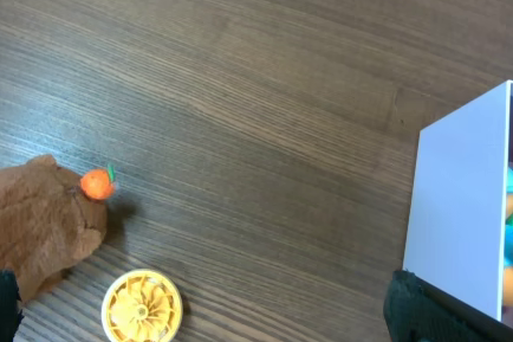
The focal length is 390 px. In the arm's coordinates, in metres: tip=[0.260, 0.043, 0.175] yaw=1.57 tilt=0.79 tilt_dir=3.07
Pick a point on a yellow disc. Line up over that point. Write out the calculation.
Yellow disc: pixel (141, 310)
Where the gripper would land: (180, 287)
Error right in the image ~ -0.025 m
Error up in the image ~ -0.015 m
Image right, in the arm's axes = (cos(yaw), sin(yaw)) = (cos(1.57), sin(1.57)) = (0.001, 1.000)
Image up, in the arm's axes = (-sin(yaw), cos(yaw)) = (-1.000, 0.001)
Move = error right * image right + error up * image up = -0.025 * (0.001, 1.000) + (-0.015) * (-1.000, 0.001) = (0.015, -0.025) m
Goal = tip + move = (0.260, 0.043) + (0.015, -0.025) = (0.275, 0.018) m
Distance to move = sqrt(0.015**2 + (-0.025)**2) = 0.029 m
Lined up before moving (within 0.02 m)? 0.029 >= 0.02, so no
